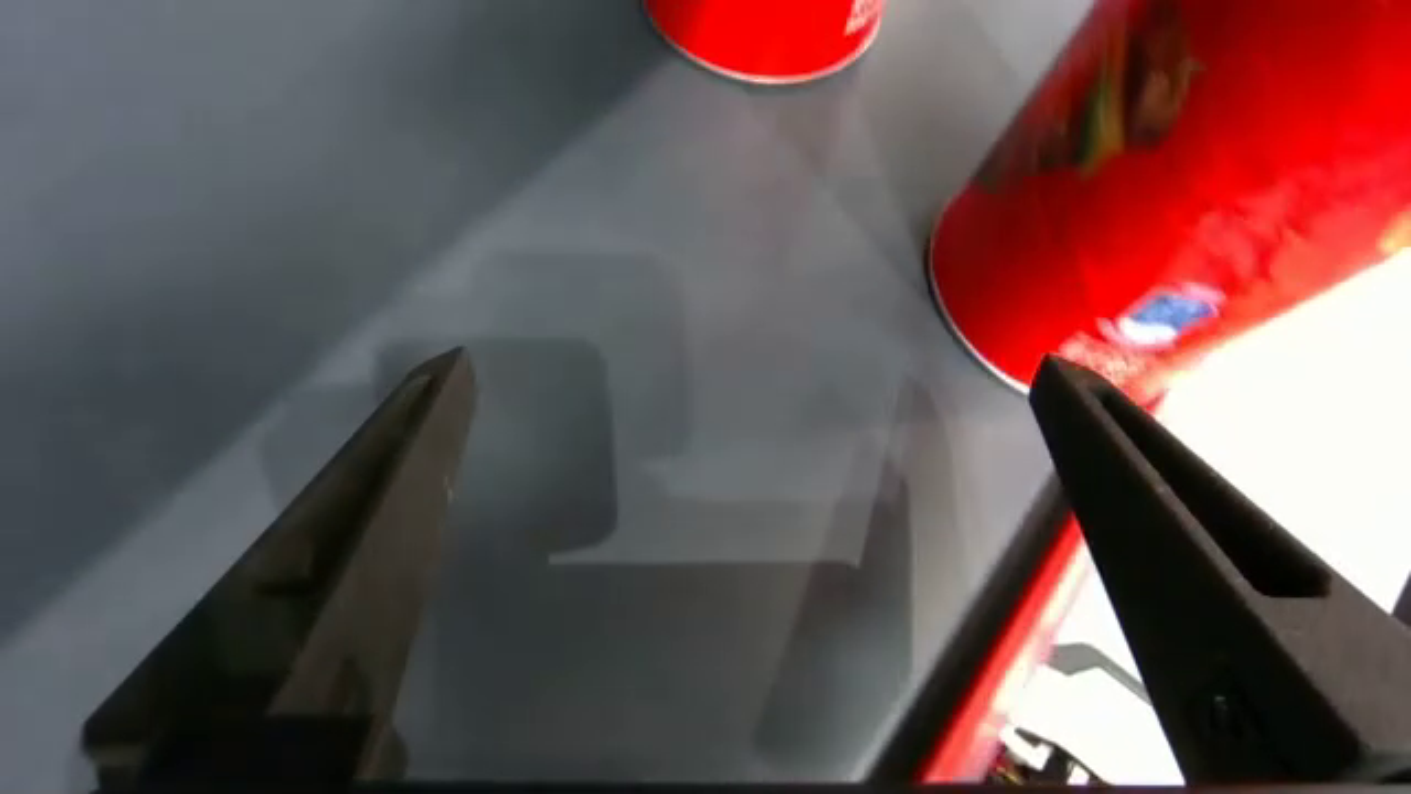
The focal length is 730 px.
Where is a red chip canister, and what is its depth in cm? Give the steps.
Position in the image: (757, 40)
Opposite edges: (669, 41), (871, 41)
Size in pixels = 871 − 669 = 202 px
True size ≈ 5.3 cm
Distance from the camera = focal length × true size ÷ size in pixels = 730 × 5.3 ÷ 202 = 19.2 cm
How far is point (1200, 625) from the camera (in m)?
0.083
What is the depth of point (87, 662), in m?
0.131
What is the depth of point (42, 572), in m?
0.136
